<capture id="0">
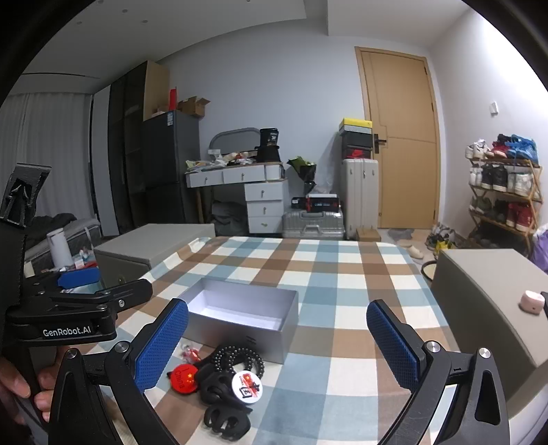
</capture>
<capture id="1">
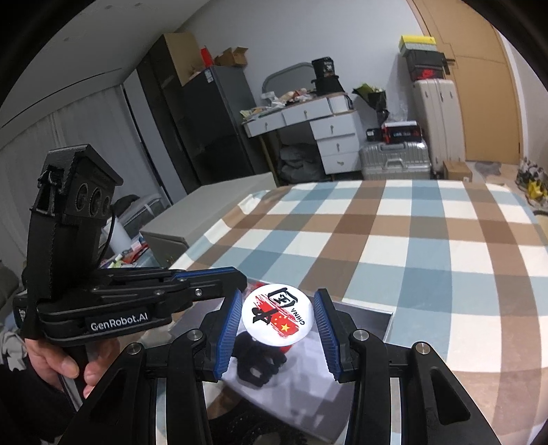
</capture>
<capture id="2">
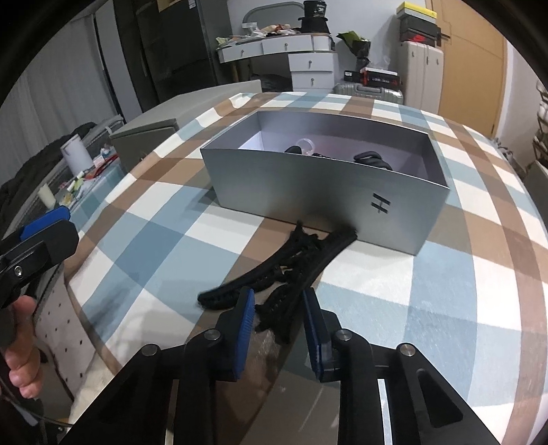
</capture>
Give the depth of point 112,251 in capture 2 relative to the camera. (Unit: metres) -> 0.19
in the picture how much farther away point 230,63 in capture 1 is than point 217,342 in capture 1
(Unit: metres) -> 1.68
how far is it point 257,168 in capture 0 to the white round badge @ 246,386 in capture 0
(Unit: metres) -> 1.75
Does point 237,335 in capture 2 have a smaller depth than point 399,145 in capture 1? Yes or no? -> yes
